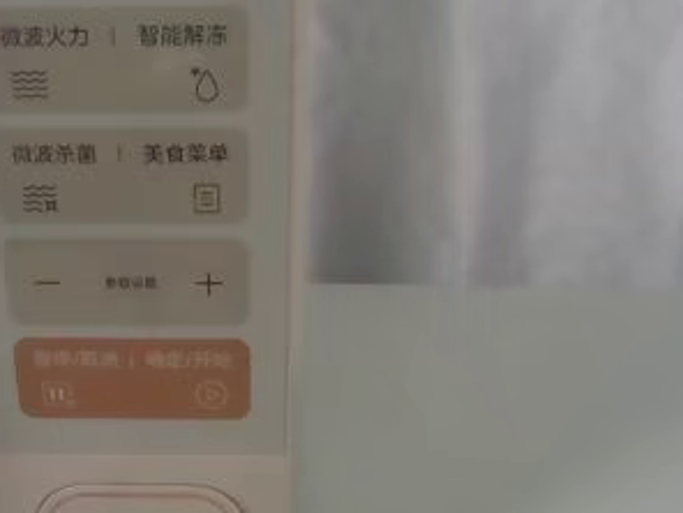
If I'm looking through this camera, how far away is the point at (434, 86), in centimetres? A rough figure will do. 55
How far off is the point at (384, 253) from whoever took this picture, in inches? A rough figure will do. 23
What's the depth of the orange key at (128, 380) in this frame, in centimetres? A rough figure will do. 22
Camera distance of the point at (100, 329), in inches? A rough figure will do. 9
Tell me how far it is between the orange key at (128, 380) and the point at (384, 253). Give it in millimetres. 377
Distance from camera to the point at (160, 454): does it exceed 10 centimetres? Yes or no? Yes.
